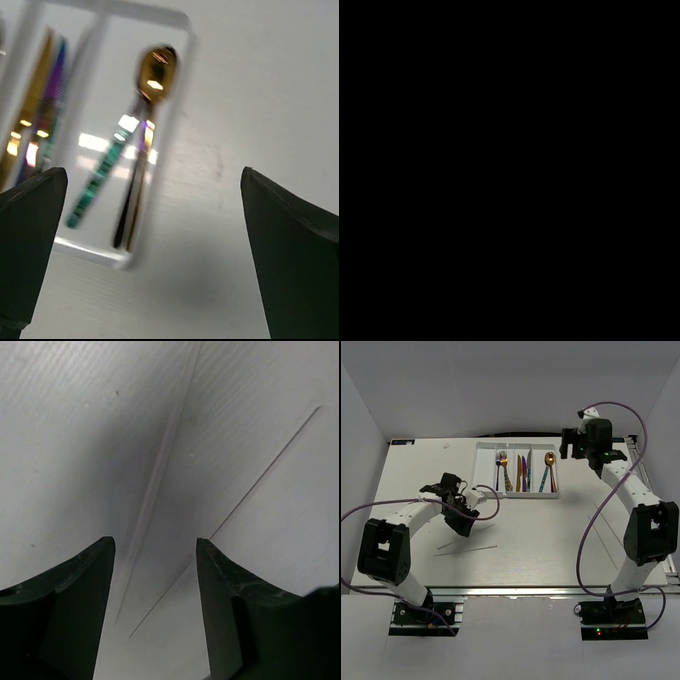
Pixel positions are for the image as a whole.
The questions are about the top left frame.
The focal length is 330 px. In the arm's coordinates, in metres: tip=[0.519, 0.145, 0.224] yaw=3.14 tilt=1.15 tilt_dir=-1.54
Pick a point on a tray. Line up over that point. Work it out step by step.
Tray: at (98, 3)
Spot straight below the gripper: (176, 206)
Gap right in the image ≈ -0.084 m
Gap up in the image ≈ 0.219 m
Image right, in the arm's axes = (cos(yaw), sin(yaw)) = (cos(3.14), sin(3.14)) = (-1.000, 0.002)
Image up, in the arm's axes = (-sin(yaw), cos(yaw)) = (-0.002, -1.000)
Move = gap right * image right + gap up * image up = -0.084 * (-1.000, 0.002) + 0.219 * (-0.002, -1.000) = (0.084, -0.219) m
Target = tip + move = (0.519, 0.145) + (0.084, -0.219) = (0.603, -0.074) m
Distance to move = sqrt(0.084^2 + (-0.219)^2) = 0.235 m
Already lined up (within 0.02 m)? 0.235 >= 0.02, so no
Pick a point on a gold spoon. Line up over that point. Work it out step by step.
Gold spoon: at (154, 76)
Spot straight below the gripper: (176, 206)
Gap right in the image ≈ -0.021 m
Gap up in the image ≈ 0.130 m
Image right, in the arm's axes = (cos(yaw), sin(yaw)) = (cos(3.14), sin(3.14)) = (-1.000, 0.002)
Image up, in the arm's axes = (-sin(yaw), cos(yaw)) = (-0.002, -1.000)
Move = gap right * image right + gap up * image up = -0.021 * (-1.000, 0.002) + 0.130 * (-0.002, -1.000) = (0.021, -0.130) m
Target = tip + move = (0.519, 0.145) + (0.021, -0.130) = (0.540, 0.015) m
Distance to move = sqrt(0.021^2 + (-0.130)^2) = 0.132 m
Already lined up (within 0.02 m)? 0.132 >= 0.02, so no
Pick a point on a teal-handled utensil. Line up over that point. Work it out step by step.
Teal-handled utensil: at (98, 173)
Spot straight below the gripper: (176, 206)
Gap right in the image ≈ -0.078 m
Gap up in the image ≈ 0.032 m
Image right, in the arm's axes = (cos(yaw), sin(yaw)) = (cos(3.14), sin(3.14)) = (-1.000, 0.002)
Image up, in the arm's axes = (-sin(yaw), cos(yaw)) = (-0.002, -1.000)
Move = gap right * image right + gap up * image up = -0.078 * (-1.000, 0.002) + 0.032 * (-0.002, -1.000) = (0.078, -0.032) m
Target = tip + move = (0.519, 0.145) + (0.078, -0.032) = (0.597, 0.113) m
Distance to move = sqrt(0.078^2 + (-0.032)^2) = 0.084 m
Already lined up (within 0.02 m)? 0.084 >= 0.02, so no
